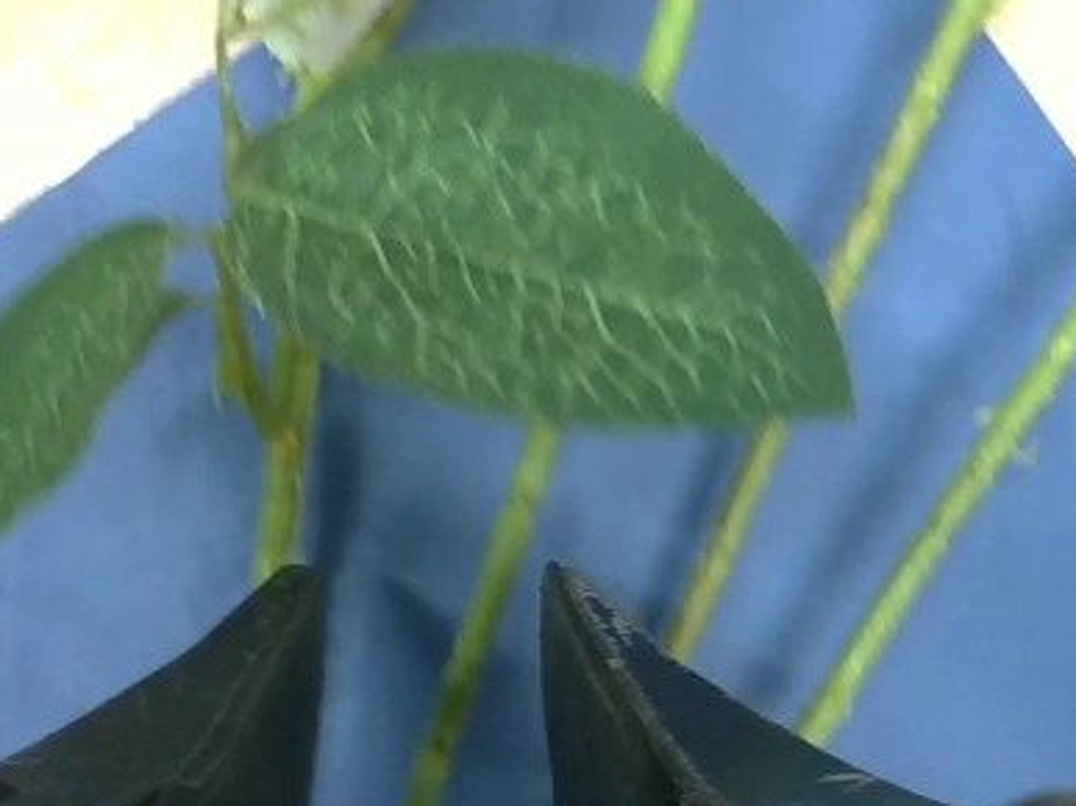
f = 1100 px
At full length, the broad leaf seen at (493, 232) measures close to 5.3cm.
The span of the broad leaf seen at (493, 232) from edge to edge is 2.9cm.
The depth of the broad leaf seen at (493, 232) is 9.0cm.
